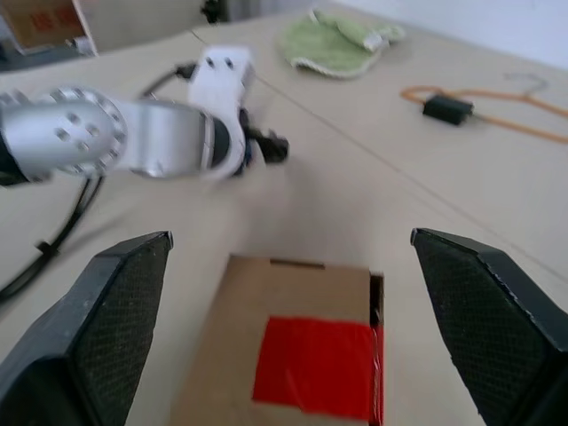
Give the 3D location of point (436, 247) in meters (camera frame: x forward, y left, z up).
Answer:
(0.090, -0.040, -0.009)

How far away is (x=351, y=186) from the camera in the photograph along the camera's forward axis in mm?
357

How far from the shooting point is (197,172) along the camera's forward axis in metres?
0.277

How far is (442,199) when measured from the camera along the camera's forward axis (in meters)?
0.336

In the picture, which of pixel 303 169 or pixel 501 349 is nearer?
pixel 501 349

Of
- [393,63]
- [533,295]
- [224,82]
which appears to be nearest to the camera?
[533,295]

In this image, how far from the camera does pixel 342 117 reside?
45.8 cm

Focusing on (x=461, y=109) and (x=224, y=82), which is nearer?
(x=224, y=82)

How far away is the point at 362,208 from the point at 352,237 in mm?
40

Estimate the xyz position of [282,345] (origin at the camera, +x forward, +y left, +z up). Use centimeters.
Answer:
(17.8, -0.2, -6.7)

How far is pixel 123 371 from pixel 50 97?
21.7cm

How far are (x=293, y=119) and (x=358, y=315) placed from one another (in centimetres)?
32.8

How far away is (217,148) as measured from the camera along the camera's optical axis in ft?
0.916

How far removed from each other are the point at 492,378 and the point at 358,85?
0.514 meters

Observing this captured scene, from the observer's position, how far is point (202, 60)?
323 mm

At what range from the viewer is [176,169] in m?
0.254

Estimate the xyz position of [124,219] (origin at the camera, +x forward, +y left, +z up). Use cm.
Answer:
(33.8, 14.8, -0.7)

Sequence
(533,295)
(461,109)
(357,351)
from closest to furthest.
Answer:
(533,295)
(357,351)
(461,109)

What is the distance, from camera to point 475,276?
73 mm

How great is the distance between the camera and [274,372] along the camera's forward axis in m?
0.168

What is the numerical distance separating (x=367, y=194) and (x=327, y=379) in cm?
21.7

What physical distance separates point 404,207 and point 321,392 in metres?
0.216
